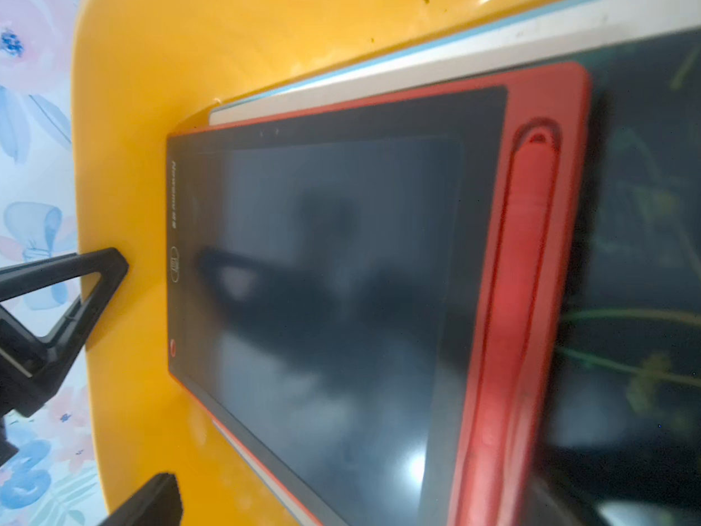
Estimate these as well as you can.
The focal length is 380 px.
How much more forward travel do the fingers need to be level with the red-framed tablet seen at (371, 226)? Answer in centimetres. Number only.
4.8
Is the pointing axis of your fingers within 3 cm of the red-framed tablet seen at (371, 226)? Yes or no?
No
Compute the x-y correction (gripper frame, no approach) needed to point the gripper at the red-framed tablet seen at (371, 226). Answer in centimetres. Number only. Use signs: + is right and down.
[0.4, -5.0]
